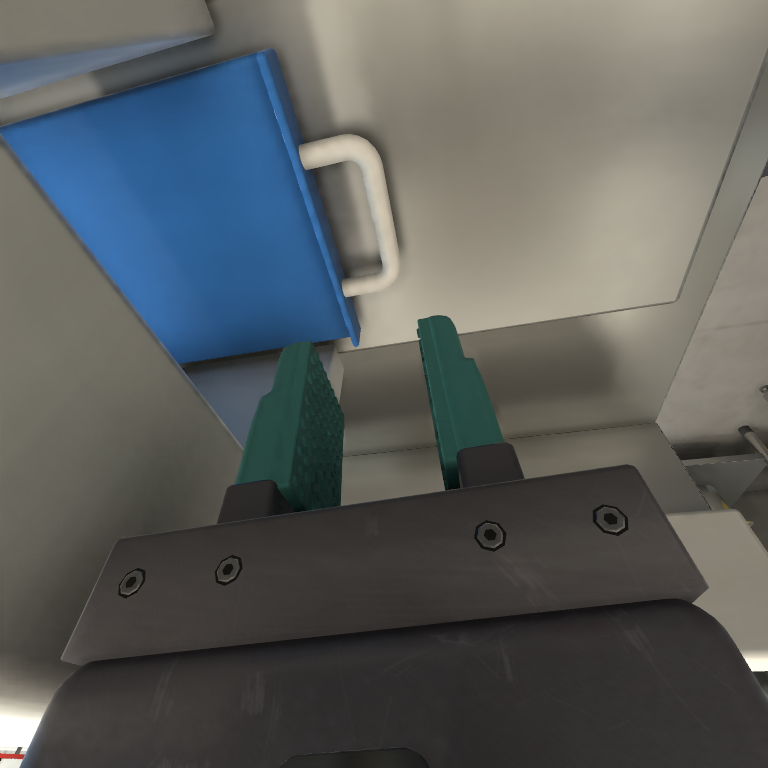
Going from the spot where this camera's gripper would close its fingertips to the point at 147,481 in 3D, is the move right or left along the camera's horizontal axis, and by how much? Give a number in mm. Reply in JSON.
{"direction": "left", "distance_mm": 62}

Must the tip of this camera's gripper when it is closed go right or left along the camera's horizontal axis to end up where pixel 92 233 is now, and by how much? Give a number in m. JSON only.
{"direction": "left", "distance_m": 0.180}

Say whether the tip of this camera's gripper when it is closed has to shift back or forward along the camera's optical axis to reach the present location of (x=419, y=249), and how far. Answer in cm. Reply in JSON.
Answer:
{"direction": "forward", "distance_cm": 12.5}

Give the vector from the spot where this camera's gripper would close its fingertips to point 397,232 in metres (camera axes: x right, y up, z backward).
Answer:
(0.011, 0.094, -0.118)

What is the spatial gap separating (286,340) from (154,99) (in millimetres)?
156

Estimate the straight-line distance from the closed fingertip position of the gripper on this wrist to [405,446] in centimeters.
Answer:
37.2

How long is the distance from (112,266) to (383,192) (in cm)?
18.8

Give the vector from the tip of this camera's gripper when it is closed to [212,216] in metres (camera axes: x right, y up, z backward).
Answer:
(-0.101, 0.097, -0.101)

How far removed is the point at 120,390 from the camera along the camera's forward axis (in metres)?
0.100

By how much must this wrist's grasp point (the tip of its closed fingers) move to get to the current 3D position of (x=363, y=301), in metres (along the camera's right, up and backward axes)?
(-0.013, 0.058, -0.154)

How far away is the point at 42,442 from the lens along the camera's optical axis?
0.080 metres

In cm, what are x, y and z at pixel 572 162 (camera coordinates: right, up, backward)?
(10.7, 12.6, -21.9)

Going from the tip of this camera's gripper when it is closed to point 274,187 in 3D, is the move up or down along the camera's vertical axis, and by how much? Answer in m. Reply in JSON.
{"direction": "up", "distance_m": 0.109}

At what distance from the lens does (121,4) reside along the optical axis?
12.0cm

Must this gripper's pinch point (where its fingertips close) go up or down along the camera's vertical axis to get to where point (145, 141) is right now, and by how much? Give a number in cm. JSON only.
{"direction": "up", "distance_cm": 12.6}

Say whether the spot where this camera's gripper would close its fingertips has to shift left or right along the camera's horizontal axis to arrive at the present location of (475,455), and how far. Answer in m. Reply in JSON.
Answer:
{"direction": "right", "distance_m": 0.021}

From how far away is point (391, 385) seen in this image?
416 millimetres

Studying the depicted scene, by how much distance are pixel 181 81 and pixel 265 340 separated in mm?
159

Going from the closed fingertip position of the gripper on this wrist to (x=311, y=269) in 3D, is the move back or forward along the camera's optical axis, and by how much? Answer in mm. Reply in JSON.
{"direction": "forward", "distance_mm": 124}

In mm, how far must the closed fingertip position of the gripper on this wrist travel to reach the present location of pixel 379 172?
132
